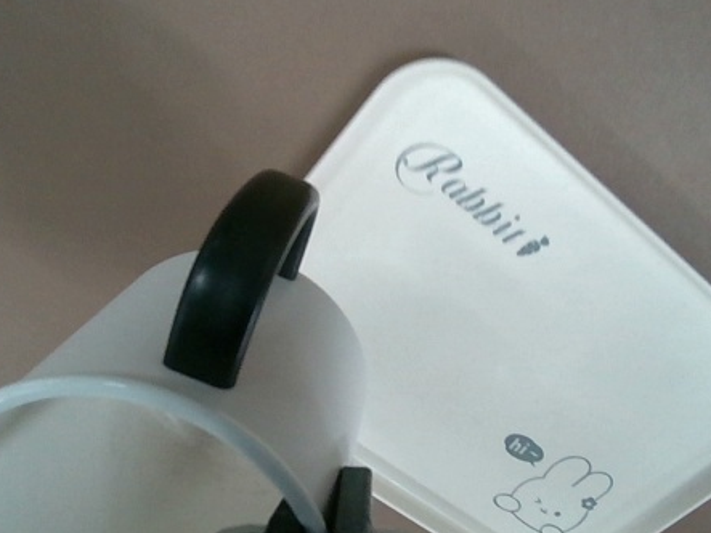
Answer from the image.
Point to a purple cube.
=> not in this picture
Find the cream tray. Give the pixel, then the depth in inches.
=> (605, 333), 13.0 inches
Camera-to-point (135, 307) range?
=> 5.5 inches
